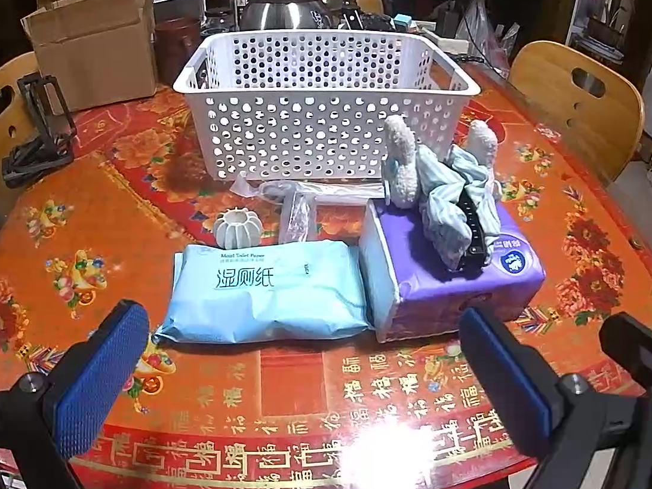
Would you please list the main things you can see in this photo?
There is a white basket, a blue pack of moist toilet paper, a purple pack with a soft cloth item on top, a small white ribbed object, a cardboard box and wooden chairs around a table.
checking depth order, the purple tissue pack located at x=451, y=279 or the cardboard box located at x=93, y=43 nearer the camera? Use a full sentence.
Between the cardboard box located at x=93, y=43 and the purple tissue pack located at x=451, y=279, the nearer to the camera turns out to be the purple tissue pack.
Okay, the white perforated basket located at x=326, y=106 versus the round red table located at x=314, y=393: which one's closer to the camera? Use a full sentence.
Between the white perforated basket located at x=326, y=106 and the round red table located at x=314, y=393, the one that comes first in depth is the round red table.
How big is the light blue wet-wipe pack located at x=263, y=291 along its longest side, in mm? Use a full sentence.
The true length of the light blue wet-wipe pack located at x=263, y=291, not its pixel size, is 145 mm.
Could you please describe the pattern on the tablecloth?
Flowers and gold Chinese characters
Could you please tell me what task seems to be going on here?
A gripper seems to be about to pick up items from the table, perhaps to put them in the container behind them.
